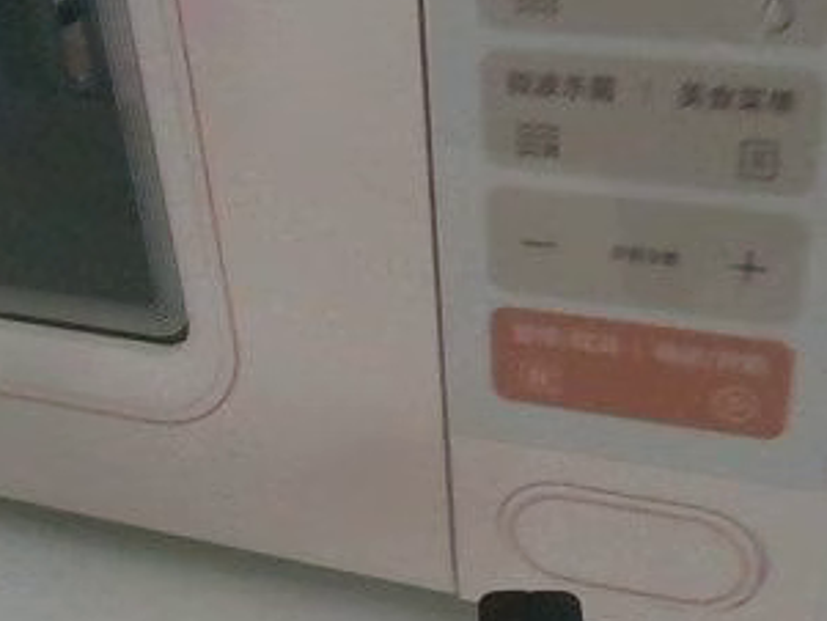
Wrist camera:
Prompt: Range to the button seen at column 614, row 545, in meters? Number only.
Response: 0.235

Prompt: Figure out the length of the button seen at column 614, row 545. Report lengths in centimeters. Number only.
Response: 5.9

